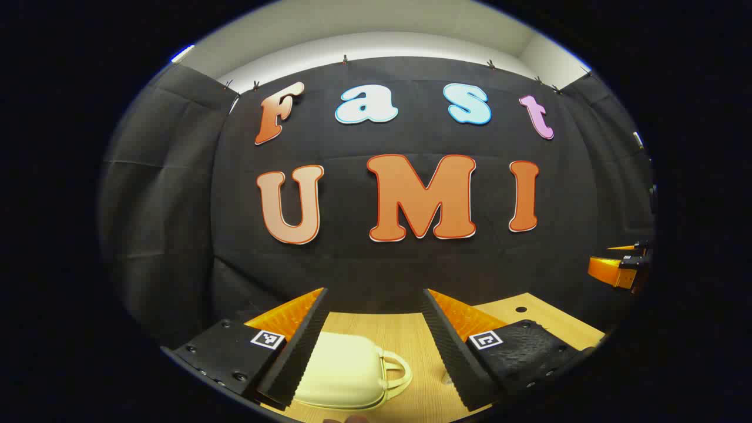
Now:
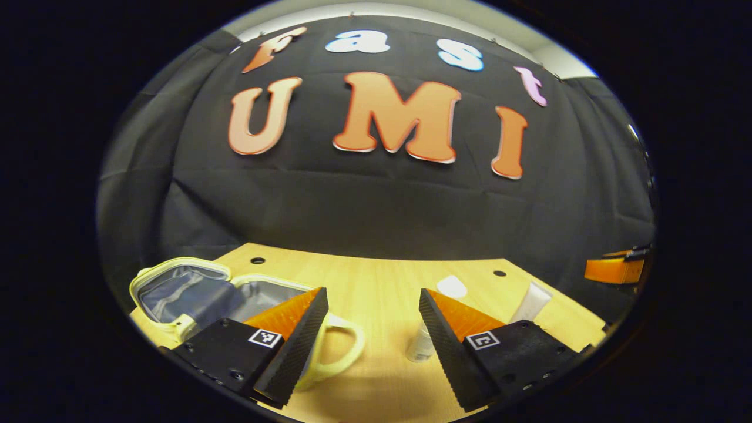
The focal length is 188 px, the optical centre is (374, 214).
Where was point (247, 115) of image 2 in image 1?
[278, 204]
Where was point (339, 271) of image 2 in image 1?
[385, 327]
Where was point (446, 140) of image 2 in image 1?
[467, 216]
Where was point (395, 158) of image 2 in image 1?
[424, 241]
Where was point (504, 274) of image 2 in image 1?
[525, 309]
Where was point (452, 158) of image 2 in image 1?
[473, 232]
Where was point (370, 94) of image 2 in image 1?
[393, 182]
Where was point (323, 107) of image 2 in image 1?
[354, 201]
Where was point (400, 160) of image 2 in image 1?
[429, 242]
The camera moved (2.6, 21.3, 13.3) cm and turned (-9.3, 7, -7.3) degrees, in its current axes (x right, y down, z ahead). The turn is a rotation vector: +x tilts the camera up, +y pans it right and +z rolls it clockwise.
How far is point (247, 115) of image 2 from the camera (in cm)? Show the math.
Match in image 1: (278, 204)
Lens distortion: too large to triangulate
Depth ~ 46.6 cm
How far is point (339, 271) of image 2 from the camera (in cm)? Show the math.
Match in image 1: (385, 327)
Lens distortion: too large to triangulate
Depth ~ 58.9 cm
